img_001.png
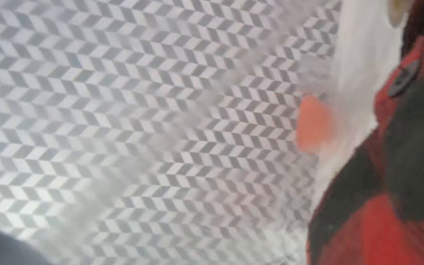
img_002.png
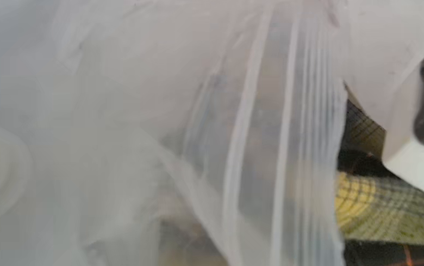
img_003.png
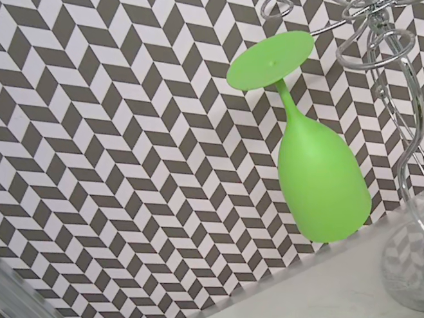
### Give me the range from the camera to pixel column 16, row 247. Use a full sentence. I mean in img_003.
The image puts pixel column 16, row 247 at a depth of 57.4 centimetres.

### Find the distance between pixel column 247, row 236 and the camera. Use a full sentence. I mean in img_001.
Pixel column 247, row 236 sits 77.8 centimetres from the camera.

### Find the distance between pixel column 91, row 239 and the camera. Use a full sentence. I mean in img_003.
Pixel column 91, row 239 lies at roughly 57.9 centimetres from the camera.

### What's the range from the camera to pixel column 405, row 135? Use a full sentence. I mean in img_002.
Measured from the camera, pixel column 405, row 135 is 10.6 centimetres away.

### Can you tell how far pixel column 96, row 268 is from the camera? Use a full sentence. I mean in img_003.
The estimated depth of pixel column 96, row 268 from the camera is 60.3 centimetres.

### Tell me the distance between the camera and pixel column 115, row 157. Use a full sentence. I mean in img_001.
The distance from the camera to pixel column 115, row 157 comes out to 73.3 centimetres.

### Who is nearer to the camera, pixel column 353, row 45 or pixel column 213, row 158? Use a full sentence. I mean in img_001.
Comparing pixel column 353, row 45 with pixel column 213, row 158, the nearer to the camera is pixel column 353, row 45.

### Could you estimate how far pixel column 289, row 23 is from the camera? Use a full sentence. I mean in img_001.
The z-distance from the camera to pixel column 289, row 23 is 67.5 centimetres.

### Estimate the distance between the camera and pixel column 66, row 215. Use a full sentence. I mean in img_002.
In camera coordinates, pixel column 66, row 215 has a depth of 25.4 centimetres.

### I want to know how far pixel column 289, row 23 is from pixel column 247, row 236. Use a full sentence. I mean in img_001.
In the real scene, pixel column 289, row 23 and pixel column 247, row 236 are separated by 47.2 centimetres, point to point.

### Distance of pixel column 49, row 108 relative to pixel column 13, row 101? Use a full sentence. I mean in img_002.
The Euclidean distance from pixel column 13, row 101 to pixel column 49, row 108 measures 2.0 centimetres.

